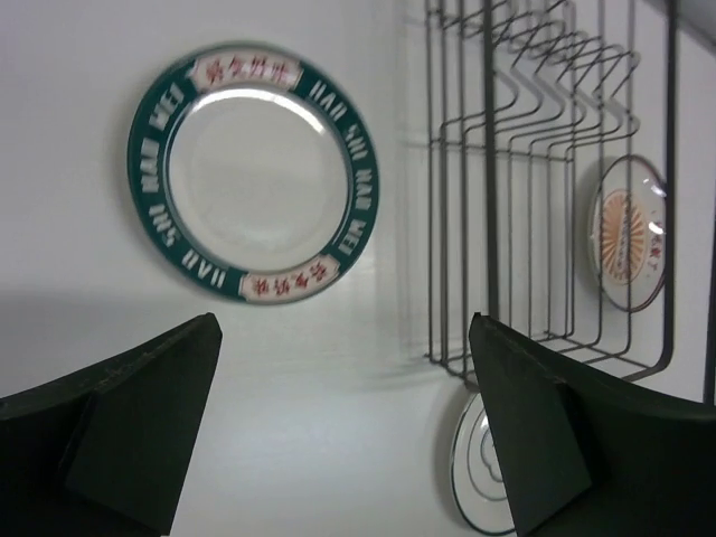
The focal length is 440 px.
How far is the rack located at (535, 83) from the end effector fingertips? Roughly is fine.
~44 cm

Quick one: lateral offset from the jaws to the plate located at (252, 165)? Roughly is fine.
left 7 cm

How much further along its pointing direction must the tool tip go to reach the level of the plate located at (252, 165)? Roughly is fine.
~18 cm

